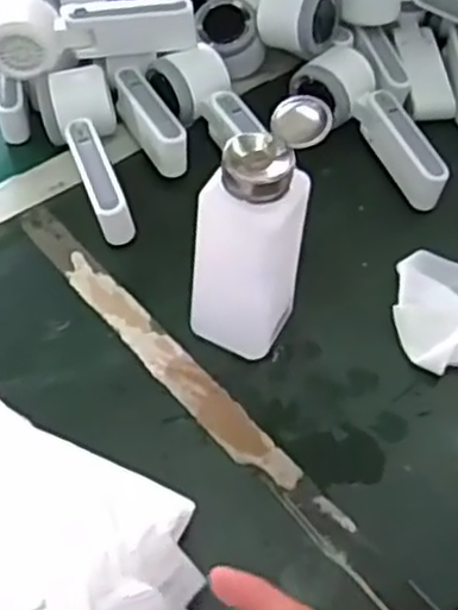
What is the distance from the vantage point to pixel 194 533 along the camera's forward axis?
48.8 centimetres

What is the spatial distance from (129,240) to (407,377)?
8.90 inches

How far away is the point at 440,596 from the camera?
0.475 m

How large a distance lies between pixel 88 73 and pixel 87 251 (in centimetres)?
15.4

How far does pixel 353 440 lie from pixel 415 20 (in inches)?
16.45

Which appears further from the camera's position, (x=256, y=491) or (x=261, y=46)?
(x=261, y=46)

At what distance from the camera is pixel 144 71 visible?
0.663 metres

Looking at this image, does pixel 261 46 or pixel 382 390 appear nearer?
pixel 382 390

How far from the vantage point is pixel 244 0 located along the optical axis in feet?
2.261

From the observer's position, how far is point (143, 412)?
0.538 meters

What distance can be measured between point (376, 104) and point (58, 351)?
1.051 feet

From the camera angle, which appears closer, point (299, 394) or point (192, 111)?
point (299, 394)

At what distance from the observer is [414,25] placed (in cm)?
73.2

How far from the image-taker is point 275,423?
534mm

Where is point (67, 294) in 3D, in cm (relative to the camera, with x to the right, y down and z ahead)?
(-11.5, -0.8, 58.7)

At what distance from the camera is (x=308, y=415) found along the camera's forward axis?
1.771 ft

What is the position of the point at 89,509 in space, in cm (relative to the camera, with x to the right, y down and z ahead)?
(-7.6, 11.1, 46.1)

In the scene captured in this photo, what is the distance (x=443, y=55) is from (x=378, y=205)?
18.8cm

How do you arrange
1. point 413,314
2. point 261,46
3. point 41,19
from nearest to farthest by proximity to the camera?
1. point 413,314
2. point 41,19
3. point 261,46

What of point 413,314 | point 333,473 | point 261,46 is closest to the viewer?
point 333,473

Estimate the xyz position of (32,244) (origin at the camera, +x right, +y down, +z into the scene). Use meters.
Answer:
(-0.145, -0.046, 0.607)

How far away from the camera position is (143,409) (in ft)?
1.767

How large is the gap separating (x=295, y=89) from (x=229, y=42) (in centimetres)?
7.4
